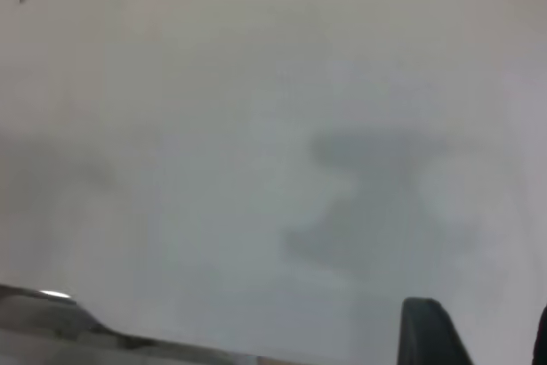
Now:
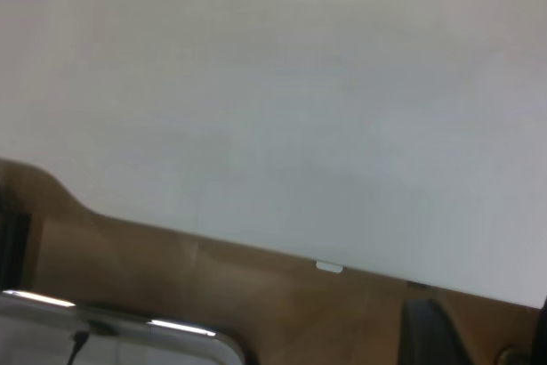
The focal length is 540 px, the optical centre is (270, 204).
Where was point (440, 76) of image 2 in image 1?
[405, 202]
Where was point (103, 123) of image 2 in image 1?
[109, 257]
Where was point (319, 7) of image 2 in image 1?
[294, 142]
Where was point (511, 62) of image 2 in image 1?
[471, 187]
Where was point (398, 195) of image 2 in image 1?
[368, 310]
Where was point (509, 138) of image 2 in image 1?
[466, 257]
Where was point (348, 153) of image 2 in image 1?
[323, 275]
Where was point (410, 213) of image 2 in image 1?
[378, 325]
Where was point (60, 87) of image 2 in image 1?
[69, 228]
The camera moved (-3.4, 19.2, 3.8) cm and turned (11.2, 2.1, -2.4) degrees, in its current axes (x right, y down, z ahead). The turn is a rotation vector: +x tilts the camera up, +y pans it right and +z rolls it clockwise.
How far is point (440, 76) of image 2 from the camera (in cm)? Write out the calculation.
Same point in image 1: (405, 202)
Lens distortion: small
Without the rotation = (405, 202) rotated by (-11.2, -2.1, 2.4) degrees = (384, 314)
Disparity in y = 314 - 76 = 238 px
Pixels from centre = 314 - 204 = 110 px
Depth = (focal length * move down - pixels from centre * move ahead) / disparity = (540 * 19.2 - 110 * 3.8) / 238 = (10368 - 418) / 238 = 9950 / 238 = 41.8 cm
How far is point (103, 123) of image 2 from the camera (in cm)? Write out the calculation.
Same point in image 1: (109, 257)
Lens distortion: small
Without the rotation = (109, 257) rotated by (-11.2, -2.1, 2.4) degrees = (76, 361)
Disparity in y = 361 - 123 = 238 px
Pixels from centre = 361 - 204 = 157 px
Depth = (focal length * move down - pixels from centre * move ahead) / disparity = (540 * 19.2 - 157 * 3.8) / 238 = (10368 - 596.6) / 238 = 9771.4 / 238 = 41.1 cm
